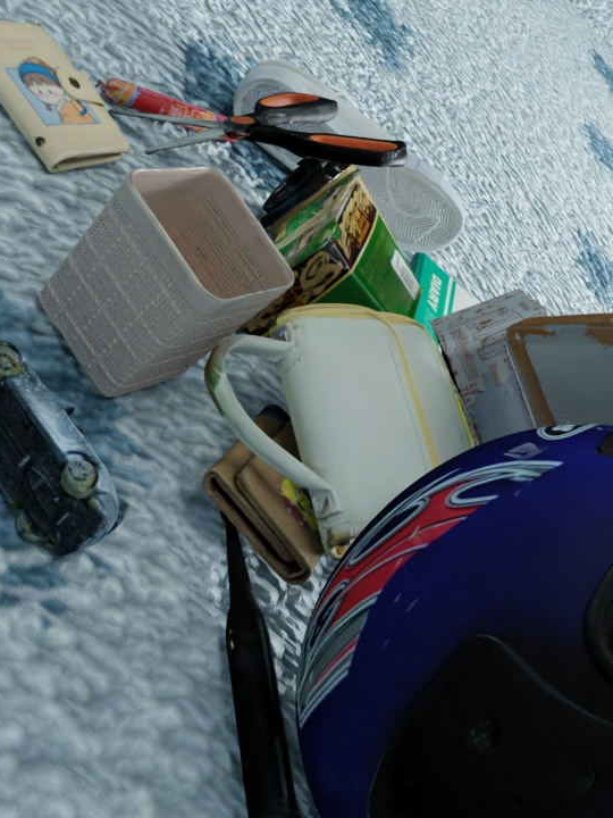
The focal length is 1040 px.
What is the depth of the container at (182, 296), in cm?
61.4
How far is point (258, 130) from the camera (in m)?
0.782
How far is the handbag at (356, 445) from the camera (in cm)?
64.3
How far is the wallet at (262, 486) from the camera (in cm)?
64.9
